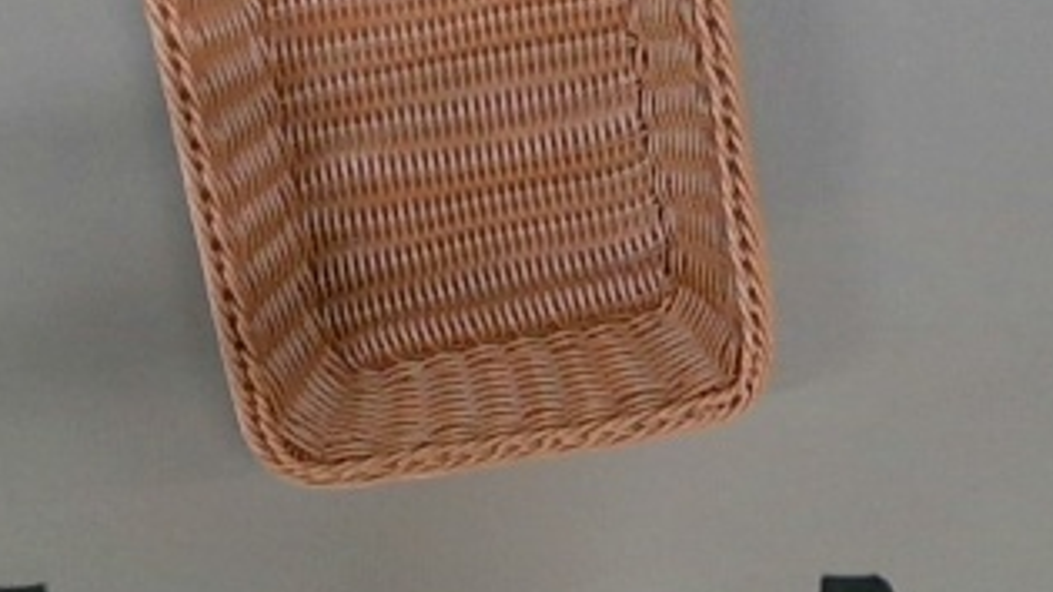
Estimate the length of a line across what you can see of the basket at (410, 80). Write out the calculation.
Real size ≈ 23.9 cm
Edge pixels: (175, 123), (728, 23)
Apparent size = √((728 - 175)² + (123 - 23)²) = 562 px
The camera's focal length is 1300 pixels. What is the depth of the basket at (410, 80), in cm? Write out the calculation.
Distance from the camera = focal length · real size / apparent size = 1300 · 23.9 / 562 = 55.3 cm
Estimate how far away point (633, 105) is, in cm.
61.1
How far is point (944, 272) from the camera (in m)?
0.628
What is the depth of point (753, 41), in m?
0.606
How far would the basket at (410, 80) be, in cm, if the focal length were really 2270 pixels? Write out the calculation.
Distance from the camera = focal length · real size / apparent size = 2270 · 23.9 / 562 = 96.5 cm
